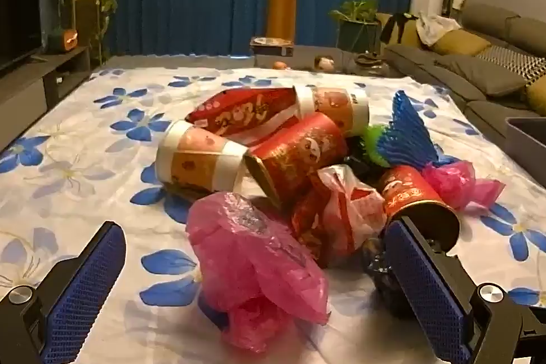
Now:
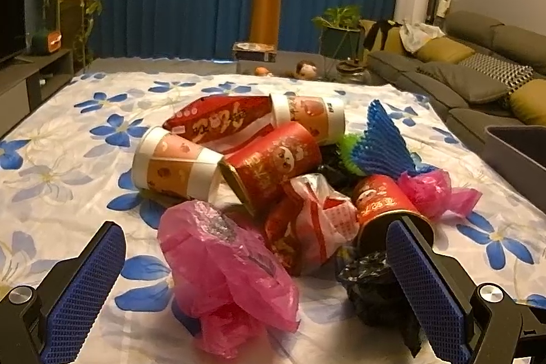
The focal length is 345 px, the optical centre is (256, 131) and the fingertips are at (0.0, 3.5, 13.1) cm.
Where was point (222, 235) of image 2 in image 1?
[253, 227]
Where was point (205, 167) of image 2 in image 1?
[231, 159]
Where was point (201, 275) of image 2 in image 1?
[230, 268]
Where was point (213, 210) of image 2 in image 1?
[244, 201]
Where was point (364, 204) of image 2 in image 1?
[391, 195]
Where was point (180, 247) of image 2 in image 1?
[208, 239]
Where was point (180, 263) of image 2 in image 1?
[208, 256]
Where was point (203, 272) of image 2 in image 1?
[231, 265]
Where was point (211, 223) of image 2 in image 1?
[242, 214]
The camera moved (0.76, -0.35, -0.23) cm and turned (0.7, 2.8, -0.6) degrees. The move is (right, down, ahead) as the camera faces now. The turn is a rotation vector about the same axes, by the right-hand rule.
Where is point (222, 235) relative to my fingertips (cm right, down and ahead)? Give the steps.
Match in image 1: (253, 227)
Lens distortion: too large to triangulate
Depth ≈ 20.9 cm
Right of the camera ≈ -2.1 cm
Down from the camera ≈ 6.5 cm
From the fingertips = (right, down, depth) - fingertips = (-2.1, 6.5, 20.9) - (0.0, 3.5, 13.1) = (-2.1, 3.0, 7.8) cm
Would the fingertips close on that exact spot? no
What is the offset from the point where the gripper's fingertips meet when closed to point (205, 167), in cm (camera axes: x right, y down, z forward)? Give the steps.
Match in image 1: (231, 159)
Lens distortion: small
Corrected for the turn = (231, 159) rotated by (-0.7, -2.8, 0.6) degrees = (214, 163)
Shift in x = 214 - 205 = 9 px, too small to triangulate
Depth ≈ 32.5 cm
Right of the camera = (x - centre x) * depth / focal length = (205 - 256) * 32.5 / 345 = -4.8 cm
Down from the camera = (y - centre y) * depth / focal length = (167 - 131) * 32.5 / 345 = 3.4 cm
From the fingertips = (right, down, depth) - fingertips = (-4.8, 3.4, 32.5) - (0.0, 3.5, 13.1) = (-4.8, -0.1, 19.4) cm
Would the fingertips close on that exact spot? no
